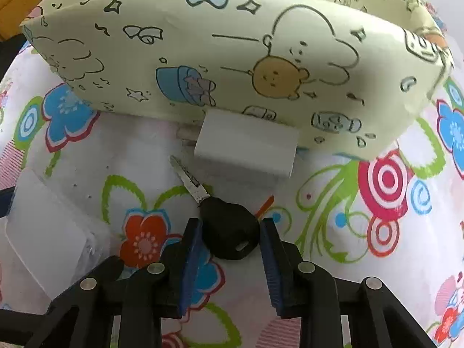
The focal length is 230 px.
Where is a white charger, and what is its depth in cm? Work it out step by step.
Location: (245, 150)
Edge pixels: (200, 131), (295, 153)
Size in pixels = √((295 - 200)² + (153 - 131)²) = 98 px
Actual size ≈ 4.5 cm
Distance from the camera = focal length × actual size / size in pixels = 230 × 4.5 / 98 = 10.6 cm
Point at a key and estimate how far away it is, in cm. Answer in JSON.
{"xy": [229, 231], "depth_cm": 11.6}
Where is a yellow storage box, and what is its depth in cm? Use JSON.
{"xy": [232, 64], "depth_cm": 7.3}
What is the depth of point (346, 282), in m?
0.07
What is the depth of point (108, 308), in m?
0.06
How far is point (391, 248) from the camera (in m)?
0.12
